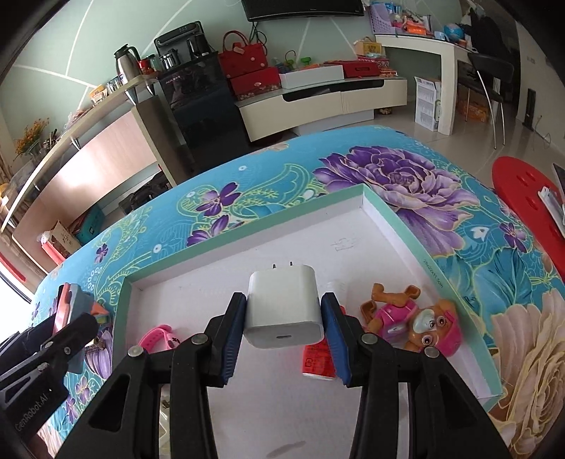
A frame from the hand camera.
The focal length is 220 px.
**Question:** which one closer to camera, the white charger at (285,311) or the white tray at (247,233)? Answer in a sentence.
**Answer:** The white charger is closer.

**Question:** the depth at the pink watch at (157,337) in centimetres? Answer in a sentence.
**Answer:** It's 17.2 centimeters away.

**Question:** How big is the depth gap between pixel (323,218) and the red tube at (318,360) in centimetres? Tell me briefly.
**Answer:** 9.8 centimeters, approximately.

**Question:** Is pixel (301,388) nearer the camera than pixel (155,118) is? True or false?
**Answer:** true

